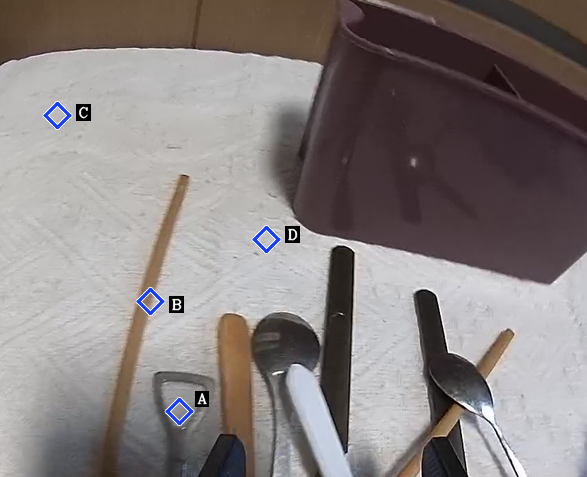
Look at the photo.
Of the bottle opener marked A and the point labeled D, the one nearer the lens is the bottle opener marked A.
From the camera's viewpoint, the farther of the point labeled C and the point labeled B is the point labeled C.
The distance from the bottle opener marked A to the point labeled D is 3.8 in.
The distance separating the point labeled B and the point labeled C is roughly 6.7 in.
